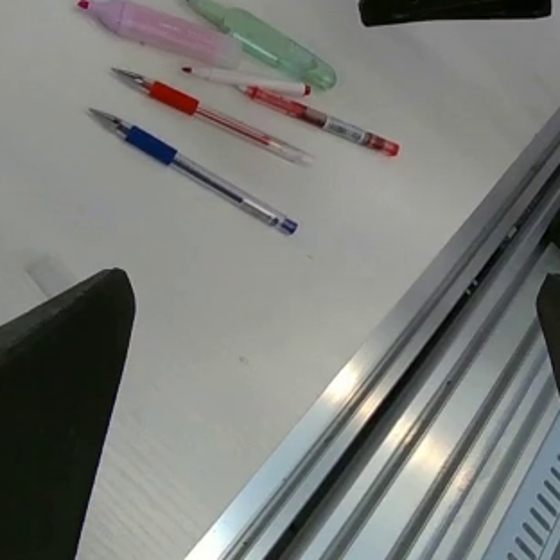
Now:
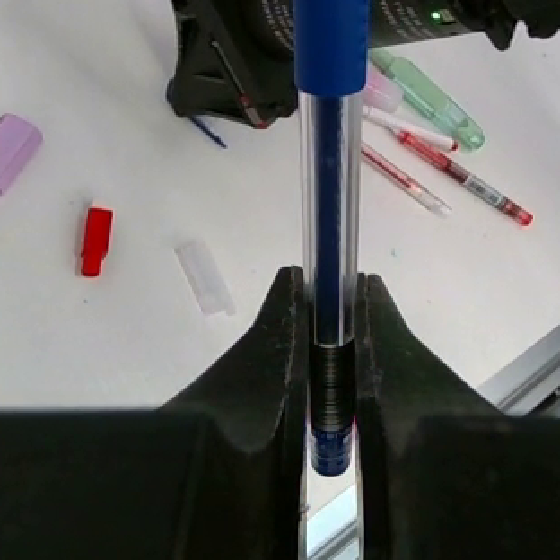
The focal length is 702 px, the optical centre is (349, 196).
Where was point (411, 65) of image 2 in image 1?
[247, 14]
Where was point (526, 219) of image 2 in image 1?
[393, 150]
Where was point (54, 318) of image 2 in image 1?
out of view
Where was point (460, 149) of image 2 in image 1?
[313, 93]
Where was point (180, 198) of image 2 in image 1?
[19, 213]
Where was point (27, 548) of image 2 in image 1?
on the gripper
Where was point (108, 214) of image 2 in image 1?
out of view
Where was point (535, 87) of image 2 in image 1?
hidden
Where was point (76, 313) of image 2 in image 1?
out of view
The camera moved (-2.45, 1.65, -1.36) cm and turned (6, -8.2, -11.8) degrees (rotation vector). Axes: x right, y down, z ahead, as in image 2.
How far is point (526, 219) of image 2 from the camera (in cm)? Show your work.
In image 1: (393, 150)
Lens distortion: small
Corrected for the turn = (393, 150) rotated by (-6, 8.2, 11.8) degrees = (496, 244)
Parallax in x = 496 - 526 = -30 px
Pixels from centre = 496 - 349 = 147 px
Depth = (focal length * move right - pixels from centre * move ahead) / parallax = (702 * (-2.45) - 147 * (-1.36)) / (-30) = (-1719.9 - (-199.92)) / (-30) = -1519.98 / (-30) = 50.7 cm
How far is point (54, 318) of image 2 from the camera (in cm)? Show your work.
In image 1: out of view, so can't triangulate
Depth: about 33.2 cm
